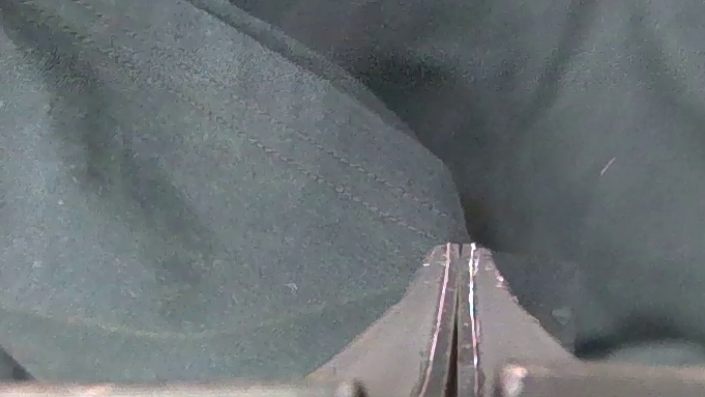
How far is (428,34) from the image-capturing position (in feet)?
0.798

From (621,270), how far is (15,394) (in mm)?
223

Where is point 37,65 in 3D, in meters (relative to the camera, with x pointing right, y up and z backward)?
(-0.120, 0.052, -0.280)

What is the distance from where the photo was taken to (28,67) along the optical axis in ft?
0.921

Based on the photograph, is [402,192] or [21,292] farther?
[21,292]

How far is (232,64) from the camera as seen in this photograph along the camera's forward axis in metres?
0.259

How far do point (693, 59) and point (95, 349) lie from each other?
0.245m

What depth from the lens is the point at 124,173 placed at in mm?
270

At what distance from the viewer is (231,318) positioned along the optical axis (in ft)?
0.848

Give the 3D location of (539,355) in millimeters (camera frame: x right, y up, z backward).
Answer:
(24, -20, -84)

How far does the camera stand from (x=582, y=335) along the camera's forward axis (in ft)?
0.771

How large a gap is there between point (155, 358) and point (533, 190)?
0.154 meters

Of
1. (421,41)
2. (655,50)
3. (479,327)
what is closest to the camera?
(479,327)

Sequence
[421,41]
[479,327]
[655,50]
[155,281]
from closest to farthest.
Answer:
[479,327]
[655,50]
[421,41]
[155,281]

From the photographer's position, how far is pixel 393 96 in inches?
9.79

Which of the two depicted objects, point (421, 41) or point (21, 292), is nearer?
point (421, 41)

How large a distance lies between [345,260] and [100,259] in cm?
9.4

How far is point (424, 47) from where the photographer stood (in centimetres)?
24.4

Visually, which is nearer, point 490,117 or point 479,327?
point 479,327

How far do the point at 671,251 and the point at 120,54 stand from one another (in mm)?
220

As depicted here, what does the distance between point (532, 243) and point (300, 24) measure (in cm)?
11.9

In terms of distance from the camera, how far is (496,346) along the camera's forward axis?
0.089 m

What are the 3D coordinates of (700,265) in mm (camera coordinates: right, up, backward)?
(124, -24, -221)
